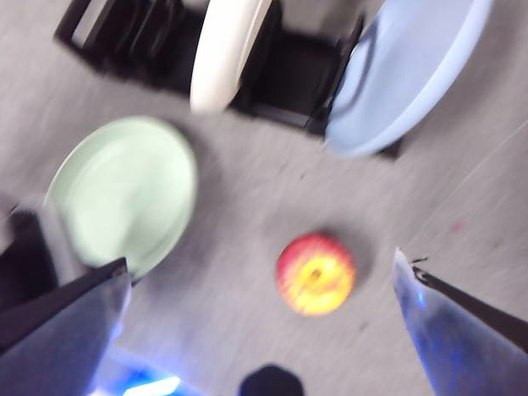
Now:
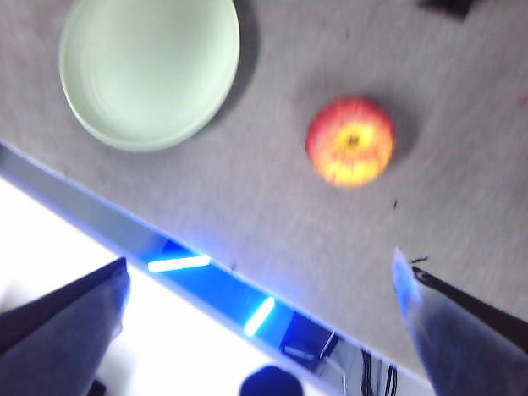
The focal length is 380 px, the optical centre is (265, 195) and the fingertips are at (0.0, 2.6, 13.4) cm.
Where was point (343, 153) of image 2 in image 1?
[309, 285]
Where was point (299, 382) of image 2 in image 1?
out of view
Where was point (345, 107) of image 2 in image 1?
[307, 244]
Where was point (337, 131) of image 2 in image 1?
[302, 265]
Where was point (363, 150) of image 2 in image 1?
[327, 281]
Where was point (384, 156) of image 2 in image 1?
[346, 285]
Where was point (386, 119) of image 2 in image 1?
[343, 253]
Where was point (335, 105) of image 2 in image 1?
[299, 241]
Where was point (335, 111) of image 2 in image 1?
[299, 247]
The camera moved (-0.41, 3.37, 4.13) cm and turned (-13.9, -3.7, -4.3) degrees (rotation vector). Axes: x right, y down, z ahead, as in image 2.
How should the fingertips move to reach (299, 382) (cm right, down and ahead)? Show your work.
Same point in image 1: out of view, so can't triangulate
Depth ≈ 34.8 cm
Right of the camera = (x − centre x) × depth ÷ focal length = (299 − 265) × 34.8 ÷ 380 = 3.1 cm
Down from the camera = (y − centre y) × depth ÷ focal length = (382 − 195) × 34.8 ÷ 380 = 17.1 cm
Offset = (right, down, depth) − fingertips = (3.1, 17.1, 34.8) − (0.0, 2.6, 13.4) = (3.1, 14.5, 21.4) cm
If I closed now, would that point be between the fingertips? no
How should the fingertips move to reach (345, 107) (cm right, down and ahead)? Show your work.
Same point in image 1: (307, 244)
Lens distortion: small
Corrected for the turn = (307, 244) rotated by (13.9, 3.7, 4.3) degrees = (332, 155)
Shift in y = 155 − 107 = 48 px
Pixels from centre = 155 − 195 = -40 px
Depth = (focal length × move down − pixels from centre × move ahead) ÷ shift = (380 × 3.37 − (-40) × 4.13) ÷ 48 = (1280.6 − (-165.2)) ÷ 48 = 1445.8 ÷ 48 = 30.1 cm
Right of the camera = (x − centre x) × depth ÷ focal length = (345 − 265) × 30.1 ÷ 380 = 6.3 cm
Down from the camera = (y − centre y) × depth ÷ focal length = (107 − 195) × 30.1 ÷ 380 = -7.0 cm
Offset = (right, down, depth) − fingertips = (6.3, -7.0, 30.1) − (0.0, 2.6, 13.4) = (6.3, -9.6, 16.7) cm
If I closed now, would that point be between the fingertips? no
